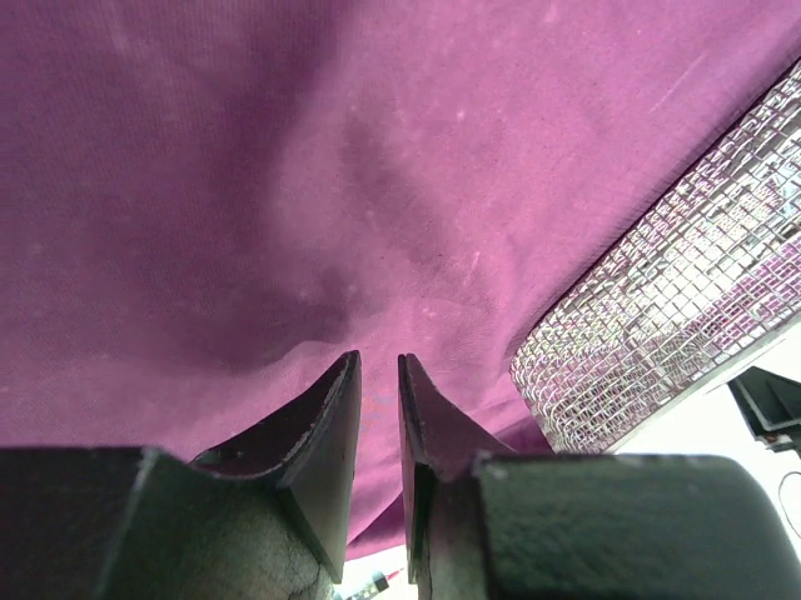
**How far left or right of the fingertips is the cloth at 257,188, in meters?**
0.02 meters to the left.

